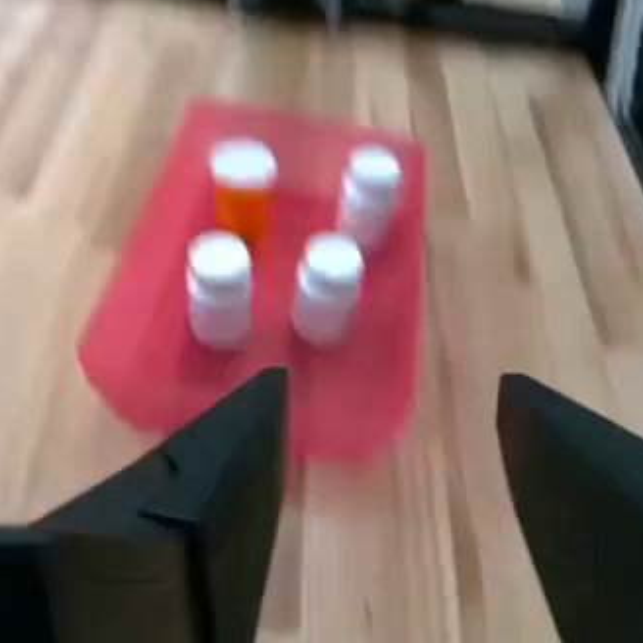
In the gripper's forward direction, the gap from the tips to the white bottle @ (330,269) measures 28.3 centimetres.
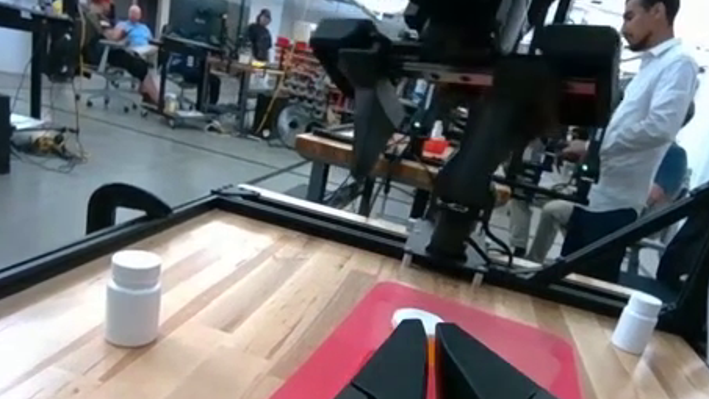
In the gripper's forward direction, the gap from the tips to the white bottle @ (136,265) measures 27.0 centimetres.
